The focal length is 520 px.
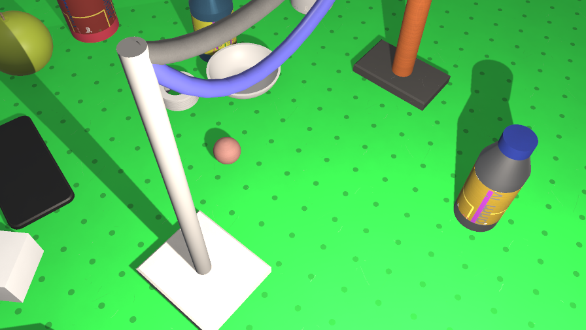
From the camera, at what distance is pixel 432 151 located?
60.4cm

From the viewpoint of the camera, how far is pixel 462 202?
1.746ft

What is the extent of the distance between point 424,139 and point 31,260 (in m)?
0.444

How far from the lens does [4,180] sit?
22.29 inches

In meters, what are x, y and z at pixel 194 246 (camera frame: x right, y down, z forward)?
(-0.085, 0.071, 0.448)

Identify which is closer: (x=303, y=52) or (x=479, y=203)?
(x=479, y=203)

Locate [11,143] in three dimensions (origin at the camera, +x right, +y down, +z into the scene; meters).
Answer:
(-0.324, -0.025, 0.596)

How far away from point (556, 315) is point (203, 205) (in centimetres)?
36.8

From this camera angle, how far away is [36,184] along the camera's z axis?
0.564m

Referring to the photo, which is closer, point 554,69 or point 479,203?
point 479,203

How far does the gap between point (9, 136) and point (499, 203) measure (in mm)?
542

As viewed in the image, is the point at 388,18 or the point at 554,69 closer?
the point at 554,69

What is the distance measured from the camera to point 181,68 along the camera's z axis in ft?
2.225

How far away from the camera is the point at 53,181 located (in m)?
0.566

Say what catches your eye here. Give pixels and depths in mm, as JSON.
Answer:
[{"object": "phone", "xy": [29, 175], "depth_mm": 570}, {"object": "ball", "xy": [227, 150], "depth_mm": 567}, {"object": "bottle", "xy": [496, 179], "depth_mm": 471}]

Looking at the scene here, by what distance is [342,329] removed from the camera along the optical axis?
0.484 m

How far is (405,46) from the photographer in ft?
2.009

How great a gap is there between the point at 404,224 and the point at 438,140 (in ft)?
0.410
